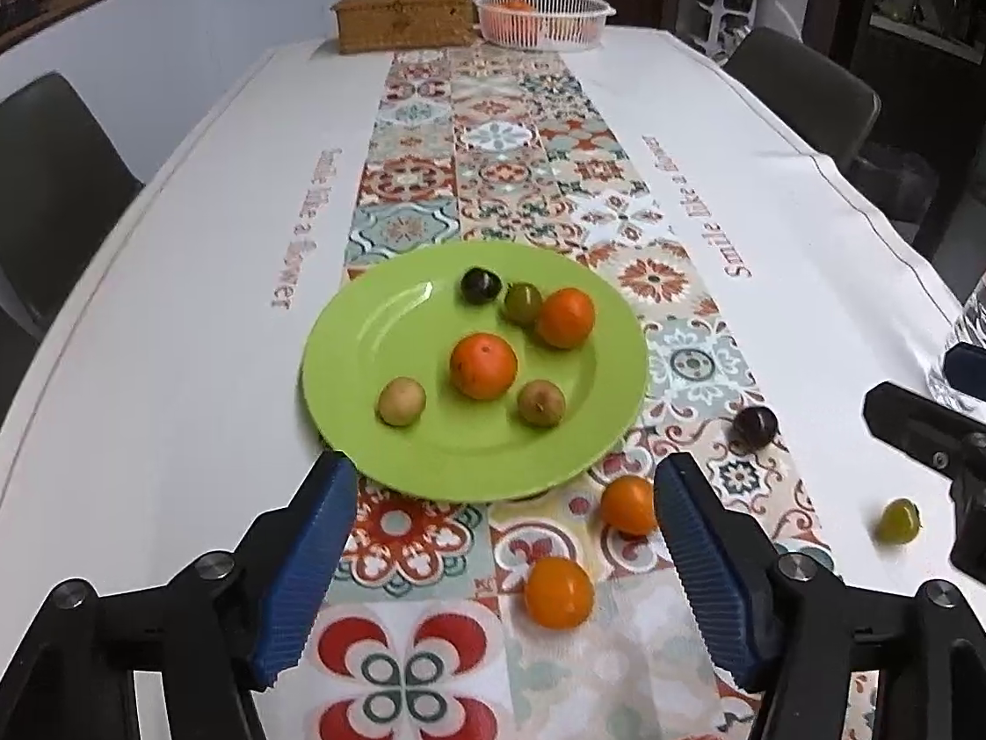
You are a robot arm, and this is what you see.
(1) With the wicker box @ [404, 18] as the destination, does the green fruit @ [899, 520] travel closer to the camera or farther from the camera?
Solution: Farther.
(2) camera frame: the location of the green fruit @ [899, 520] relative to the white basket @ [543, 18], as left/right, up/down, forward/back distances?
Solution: Right 16.5 centimetres, down 65.6 centimetres and back 61.2 centimetres.
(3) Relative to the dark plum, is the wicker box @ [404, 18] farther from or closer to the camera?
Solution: Farther.
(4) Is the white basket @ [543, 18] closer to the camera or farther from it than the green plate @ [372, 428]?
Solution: Farther.
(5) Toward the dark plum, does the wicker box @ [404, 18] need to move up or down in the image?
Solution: Down.
